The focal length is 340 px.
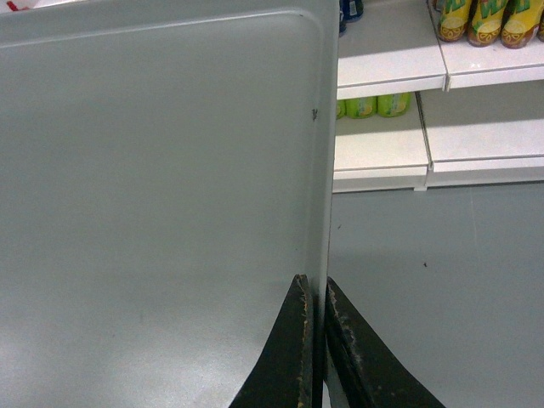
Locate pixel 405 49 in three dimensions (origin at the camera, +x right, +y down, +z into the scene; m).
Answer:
(0.318, -0.398, 0.838)

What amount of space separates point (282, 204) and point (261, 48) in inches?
3.43

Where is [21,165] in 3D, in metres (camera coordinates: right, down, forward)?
(-0.124, -0.022, 0.165)

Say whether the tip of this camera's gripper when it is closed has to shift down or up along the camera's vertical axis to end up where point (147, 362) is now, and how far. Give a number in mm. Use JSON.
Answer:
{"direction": "down", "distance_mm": 24}

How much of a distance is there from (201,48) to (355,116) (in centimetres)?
94.6

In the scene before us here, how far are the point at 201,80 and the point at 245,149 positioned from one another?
0.050 m

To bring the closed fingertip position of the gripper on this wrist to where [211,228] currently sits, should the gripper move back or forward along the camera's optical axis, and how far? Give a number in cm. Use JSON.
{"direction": "forward", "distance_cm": 2.1}

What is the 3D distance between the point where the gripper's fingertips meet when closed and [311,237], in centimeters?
1.7

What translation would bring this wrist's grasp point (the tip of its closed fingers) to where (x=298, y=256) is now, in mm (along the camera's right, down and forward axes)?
(-2, -8, 9)

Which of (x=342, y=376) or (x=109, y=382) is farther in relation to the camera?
(x=109, y=382)

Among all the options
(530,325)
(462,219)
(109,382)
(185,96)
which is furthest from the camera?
(462,219)

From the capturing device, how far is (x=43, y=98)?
0.609ft

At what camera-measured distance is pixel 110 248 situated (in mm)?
127

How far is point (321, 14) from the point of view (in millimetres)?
170

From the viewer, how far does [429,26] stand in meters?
0.861

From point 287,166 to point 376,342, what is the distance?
73 millimetres

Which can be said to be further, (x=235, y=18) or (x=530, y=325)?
(x=530, y=325)

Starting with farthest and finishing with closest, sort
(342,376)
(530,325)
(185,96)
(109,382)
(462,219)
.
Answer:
(462,219) > (530,325) > (185,96) > (109,382) > (342,376)

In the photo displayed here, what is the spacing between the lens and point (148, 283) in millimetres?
118

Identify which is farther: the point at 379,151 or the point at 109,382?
the point at 379,151

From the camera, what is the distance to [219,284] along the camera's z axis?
0.112 metres

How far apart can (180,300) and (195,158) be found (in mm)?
58

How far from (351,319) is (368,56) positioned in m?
0.904

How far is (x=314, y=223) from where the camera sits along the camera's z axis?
11.2 centimetres

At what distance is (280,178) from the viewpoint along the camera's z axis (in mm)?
126

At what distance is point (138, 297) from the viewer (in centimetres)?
11.6

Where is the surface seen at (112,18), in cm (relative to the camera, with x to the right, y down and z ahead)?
(-9.5, -11.1, 19.6)
